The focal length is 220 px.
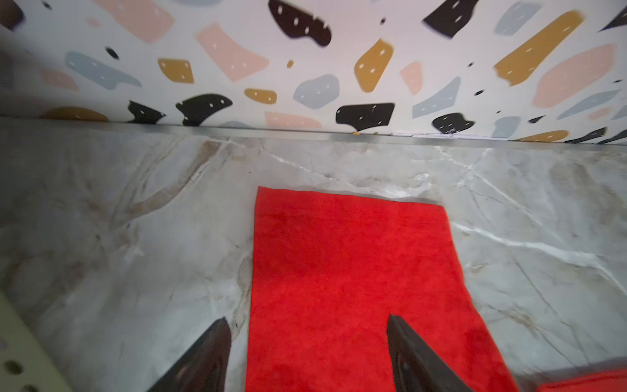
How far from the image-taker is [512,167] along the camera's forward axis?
224mm

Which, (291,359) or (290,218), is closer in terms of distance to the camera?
(291,359)

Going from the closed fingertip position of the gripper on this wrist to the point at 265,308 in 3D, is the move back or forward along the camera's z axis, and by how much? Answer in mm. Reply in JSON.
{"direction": "forward", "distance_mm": 56}

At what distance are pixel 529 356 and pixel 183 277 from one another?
0.858 ft

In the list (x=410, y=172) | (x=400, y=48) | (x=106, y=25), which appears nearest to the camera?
(x=106, y=25)

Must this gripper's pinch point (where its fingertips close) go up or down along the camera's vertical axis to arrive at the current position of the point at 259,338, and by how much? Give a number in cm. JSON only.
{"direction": "down", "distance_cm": 3.2}

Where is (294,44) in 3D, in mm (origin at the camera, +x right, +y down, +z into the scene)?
(-10, -102, 151)

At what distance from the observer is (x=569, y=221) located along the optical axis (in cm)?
21.2

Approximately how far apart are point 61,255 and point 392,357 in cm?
20.5

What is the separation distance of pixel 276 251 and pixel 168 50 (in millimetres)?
147

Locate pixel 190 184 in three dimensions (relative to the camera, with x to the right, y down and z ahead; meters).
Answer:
(-0.093, -0.014, 0.171)

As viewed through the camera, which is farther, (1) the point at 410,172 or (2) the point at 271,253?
(1) the point at 410,172

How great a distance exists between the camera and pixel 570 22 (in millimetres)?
152

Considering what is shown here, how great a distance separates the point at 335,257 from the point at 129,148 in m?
0.180

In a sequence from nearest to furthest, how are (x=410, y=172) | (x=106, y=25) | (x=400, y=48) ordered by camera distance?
1. (x=106, y=25)
2. (x=400, y=48)
3. (x=410, y=172)

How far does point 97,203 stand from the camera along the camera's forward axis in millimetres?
156

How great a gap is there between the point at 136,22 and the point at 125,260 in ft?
0.457

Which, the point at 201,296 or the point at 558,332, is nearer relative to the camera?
the point at 201,296

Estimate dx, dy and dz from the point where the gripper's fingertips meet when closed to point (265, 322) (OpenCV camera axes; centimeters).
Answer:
(-2.9, 2.4, 5.3)

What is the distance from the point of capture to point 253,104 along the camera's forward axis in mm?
194

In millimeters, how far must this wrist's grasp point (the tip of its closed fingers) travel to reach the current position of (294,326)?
62

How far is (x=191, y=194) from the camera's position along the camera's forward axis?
16.8 cm

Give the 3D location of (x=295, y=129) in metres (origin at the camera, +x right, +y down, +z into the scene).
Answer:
(-0.015, -0.071, 0.225)

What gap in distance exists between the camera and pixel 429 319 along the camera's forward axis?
0.161m

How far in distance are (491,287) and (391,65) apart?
186 millimetres

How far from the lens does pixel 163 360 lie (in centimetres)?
13.4

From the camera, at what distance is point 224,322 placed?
88mm
